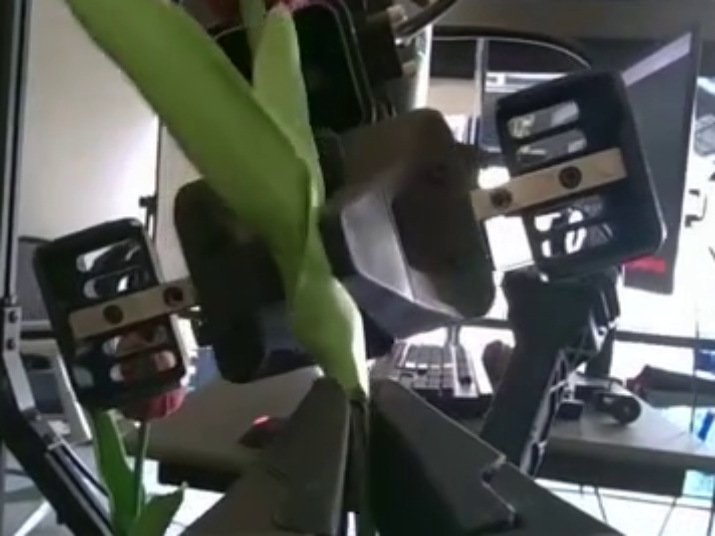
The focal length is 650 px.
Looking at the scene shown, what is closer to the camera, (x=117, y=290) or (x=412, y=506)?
(x=412, y=506)

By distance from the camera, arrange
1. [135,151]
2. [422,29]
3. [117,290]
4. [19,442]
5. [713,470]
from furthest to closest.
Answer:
[135,151]
[713,470]
[19,442]
[422,29]
[117,290]

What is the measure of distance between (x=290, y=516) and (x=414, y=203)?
12.5 centimetres

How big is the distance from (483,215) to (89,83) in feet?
11.671

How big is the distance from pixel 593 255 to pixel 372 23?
0.126 metres

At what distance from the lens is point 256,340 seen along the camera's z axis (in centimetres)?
15.7

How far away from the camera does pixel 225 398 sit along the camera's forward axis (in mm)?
1072

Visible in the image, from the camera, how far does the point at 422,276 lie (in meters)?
0.173

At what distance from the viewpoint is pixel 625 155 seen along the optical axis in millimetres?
196

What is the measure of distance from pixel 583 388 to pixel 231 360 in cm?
95.4

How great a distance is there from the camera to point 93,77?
10.836 ft

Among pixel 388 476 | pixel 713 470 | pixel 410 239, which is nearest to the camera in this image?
pixel 388 476

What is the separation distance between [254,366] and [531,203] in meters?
0.095

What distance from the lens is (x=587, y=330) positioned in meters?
0.496

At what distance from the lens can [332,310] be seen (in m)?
0.112

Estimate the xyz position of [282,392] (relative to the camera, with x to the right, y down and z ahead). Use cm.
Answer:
(-13.3, 21.6, 112.2)

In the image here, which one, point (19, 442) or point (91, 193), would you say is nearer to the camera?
point (19, 442)

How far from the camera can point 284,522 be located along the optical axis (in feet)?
0.196

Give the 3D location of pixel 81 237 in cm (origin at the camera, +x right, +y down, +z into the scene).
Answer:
(-9.0, -1.0, 20.7)

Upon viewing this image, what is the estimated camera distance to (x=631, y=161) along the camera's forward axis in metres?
0.195

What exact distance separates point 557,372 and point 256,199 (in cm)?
41.7

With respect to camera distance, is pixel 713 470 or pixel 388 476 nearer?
pixel 388 476

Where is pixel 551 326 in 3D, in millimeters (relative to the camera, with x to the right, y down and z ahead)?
(142, 43, 493)
